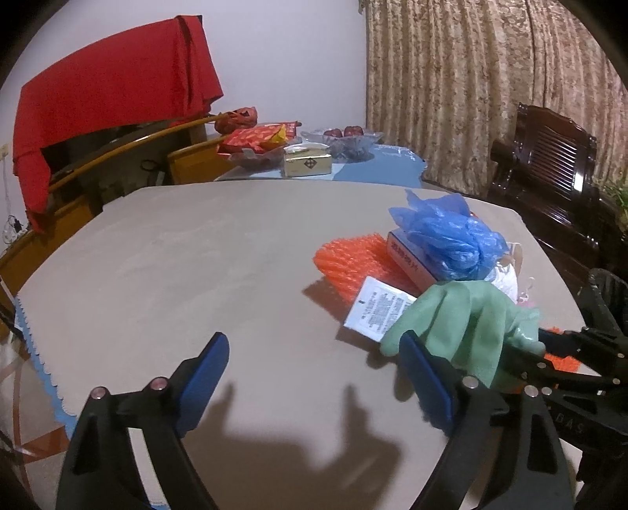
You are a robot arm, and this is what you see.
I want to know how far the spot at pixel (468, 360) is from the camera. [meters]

0.133 m

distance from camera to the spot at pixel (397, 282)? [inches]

9.2 in

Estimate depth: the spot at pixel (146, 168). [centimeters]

111.5 cm

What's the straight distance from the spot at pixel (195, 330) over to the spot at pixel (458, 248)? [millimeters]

251 mm

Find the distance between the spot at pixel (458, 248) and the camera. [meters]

0.158 m

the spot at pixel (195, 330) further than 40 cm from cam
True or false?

False

